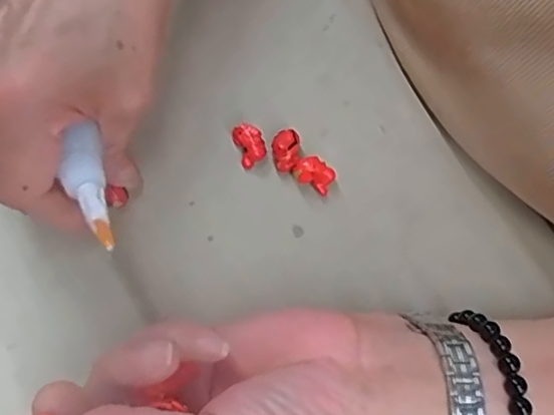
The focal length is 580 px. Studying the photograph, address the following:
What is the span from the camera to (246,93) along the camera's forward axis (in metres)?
0.297

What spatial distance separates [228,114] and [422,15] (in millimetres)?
103

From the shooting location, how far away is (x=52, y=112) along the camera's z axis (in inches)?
8.40

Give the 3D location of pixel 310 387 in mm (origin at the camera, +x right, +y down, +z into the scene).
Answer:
(11, 61, 199)

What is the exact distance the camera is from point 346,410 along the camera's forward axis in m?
0.196

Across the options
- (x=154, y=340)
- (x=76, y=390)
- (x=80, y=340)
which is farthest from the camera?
(x=80, y=340)

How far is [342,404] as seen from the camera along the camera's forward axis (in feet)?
0.646

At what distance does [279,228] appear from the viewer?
11.30 inches

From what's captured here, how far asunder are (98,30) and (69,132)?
40mm

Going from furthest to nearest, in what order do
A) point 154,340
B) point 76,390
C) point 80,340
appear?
point 80,340 > point 154,340 > point 76,390

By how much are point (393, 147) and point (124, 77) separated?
0.453 feet

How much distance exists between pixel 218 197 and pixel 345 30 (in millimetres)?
114

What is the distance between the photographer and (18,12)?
21.2 centimetres

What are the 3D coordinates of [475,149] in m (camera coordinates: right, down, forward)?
(0.099, -0.029, 0.292)

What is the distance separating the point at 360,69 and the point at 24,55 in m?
0.169

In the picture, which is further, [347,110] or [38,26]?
[347,110]

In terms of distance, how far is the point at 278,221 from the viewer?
288mm

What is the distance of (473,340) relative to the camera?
23.8 cm

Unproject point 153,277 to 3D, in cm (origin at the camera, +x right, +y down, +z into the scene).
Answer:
(-5.8, 3.3, 27.4)

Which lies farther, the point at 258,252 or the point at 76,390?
the point at 258,252

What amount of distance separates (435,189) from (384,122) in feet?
0.142

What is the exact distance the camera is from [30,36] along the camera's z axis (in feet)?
0.680
